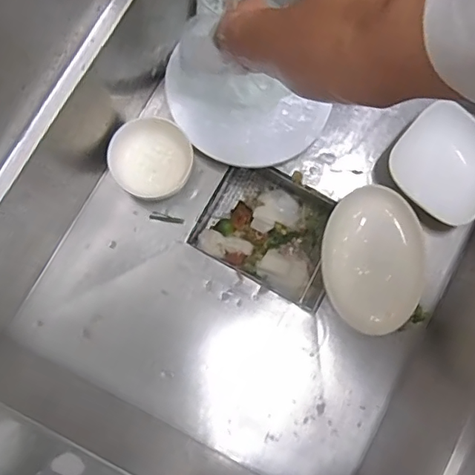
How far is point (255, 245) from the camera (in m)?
0.710
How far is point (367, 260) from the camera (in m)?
0.677
